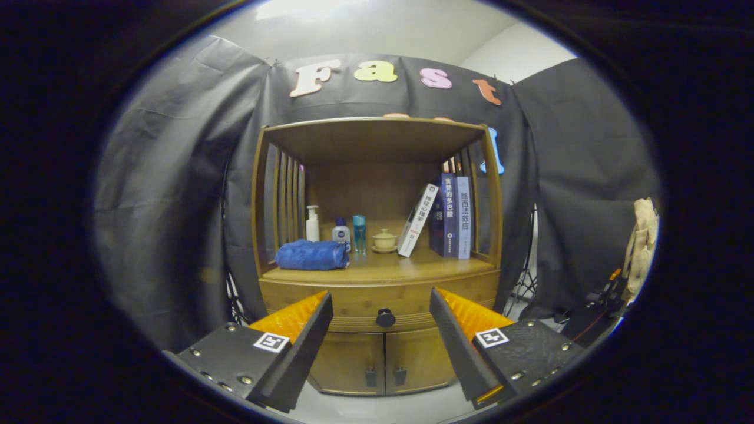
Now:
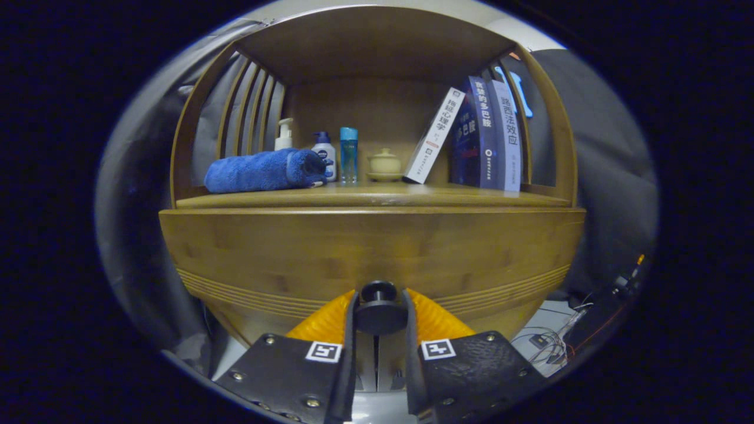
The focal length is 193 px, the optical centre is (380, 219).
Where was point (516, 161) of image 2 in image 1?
[467, 240]
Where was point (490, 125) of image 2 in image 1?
[452, 215]
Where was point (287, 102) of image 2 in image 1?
[308, 180]
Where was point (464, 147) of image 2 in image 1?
[436, 228]
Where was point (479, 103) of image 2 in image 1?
[446, 199]
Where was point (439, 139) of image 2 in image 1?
[419, 227]
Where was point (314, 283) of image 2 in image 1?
[358, 316]
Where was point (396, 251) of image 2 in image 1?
[393, 301]
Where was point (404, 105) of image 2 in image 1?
[396, 189]
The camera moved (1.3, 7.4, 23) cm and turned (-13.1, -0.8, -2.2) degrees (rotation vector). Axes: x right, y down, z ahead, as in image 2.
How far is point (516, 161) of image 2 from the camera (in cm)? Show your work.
Match in image 1: (467, 240)
Lens distortion: too large to triangulate
Depth ~ 25.3 cm
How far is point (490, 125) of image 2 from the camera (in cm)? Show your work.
Match in image 1: (452, 215)
Lens distortion: too large to triangulate
Depth ~ 26.3 cm
